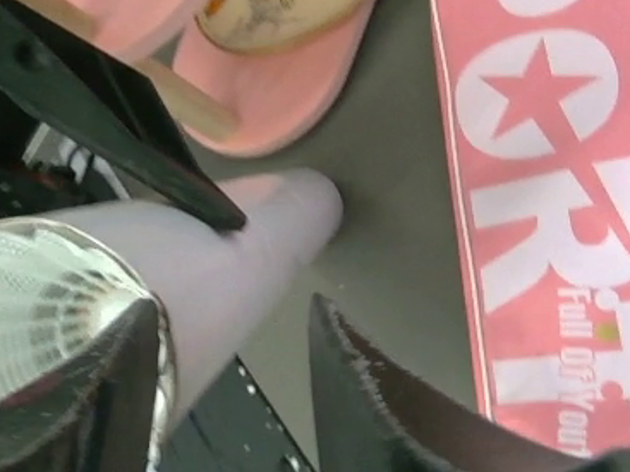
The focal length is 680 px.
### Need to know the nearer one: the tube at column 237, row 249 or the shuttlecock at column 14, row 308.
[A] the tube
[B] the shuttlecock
B

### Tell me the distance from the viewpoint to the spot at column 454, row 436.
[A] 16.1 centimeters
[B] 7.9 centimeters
B

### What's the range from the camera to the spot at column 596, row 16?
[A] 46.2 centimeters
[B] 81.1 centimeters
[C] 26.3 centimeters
A

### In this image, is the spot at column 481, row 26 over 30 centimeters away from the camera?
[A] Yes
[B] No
A

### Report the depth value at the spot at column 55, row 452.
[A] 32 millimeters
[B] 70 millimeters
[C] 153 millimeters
B

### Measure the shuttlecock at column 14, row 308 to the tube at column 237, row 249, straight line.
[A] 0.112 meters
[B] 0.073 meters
B

